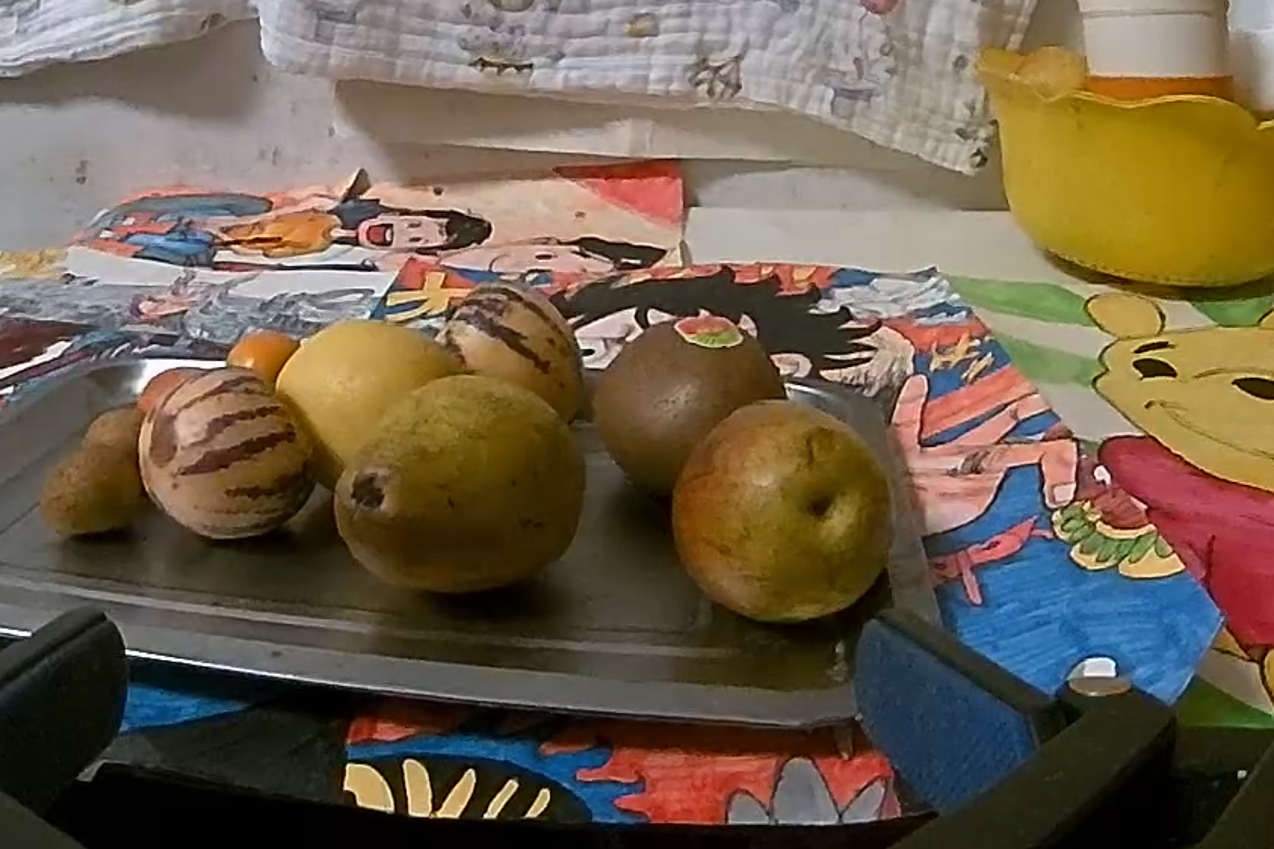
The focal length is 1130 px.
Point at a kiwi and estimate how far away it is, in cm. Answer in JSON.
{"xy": [691, 373], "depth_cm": 31.5}
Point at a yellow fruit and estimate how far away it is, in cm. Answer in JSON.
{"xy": [346, 373], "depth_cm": 32.0}
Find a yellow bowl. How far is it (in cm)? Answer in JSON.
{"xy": [1161, 189], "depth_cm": 44.6}
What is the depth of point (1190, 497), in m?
0.299
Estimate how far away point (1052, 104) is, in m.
0.467
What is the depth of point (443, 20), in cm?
63.3
